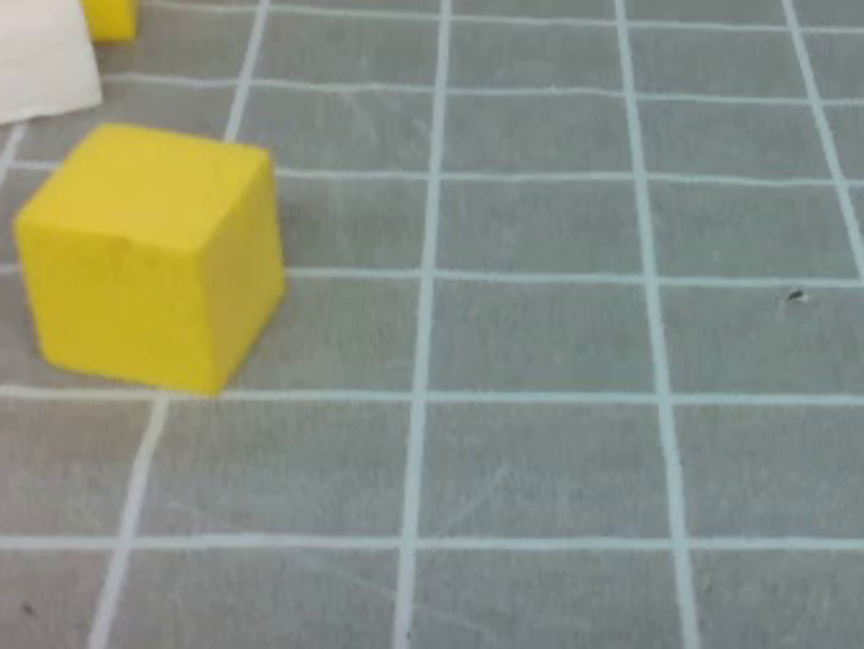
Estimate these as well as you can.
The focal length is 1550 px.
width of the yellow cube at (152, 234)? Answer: Roughly 5.3 cm.
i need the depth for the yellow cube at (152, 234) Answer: Roughly 28.2 cm.
